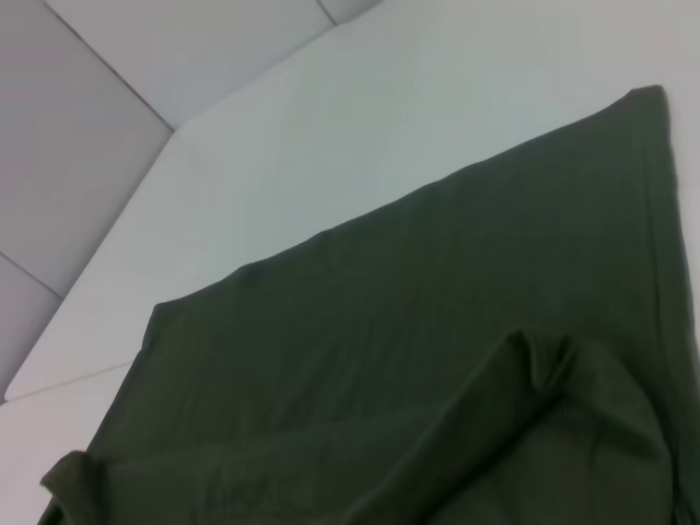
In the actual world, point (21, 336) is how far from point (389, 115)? 644 millimetres
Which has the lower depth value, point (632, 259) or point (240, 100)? point (632, 259)
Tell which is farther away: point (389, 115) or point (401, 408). point (389, 115)
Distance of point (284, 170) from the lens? 775 millimetres
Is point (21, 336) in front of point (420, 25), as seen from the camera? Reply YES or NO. NO
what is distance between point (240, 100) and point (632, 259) 892 millimetres
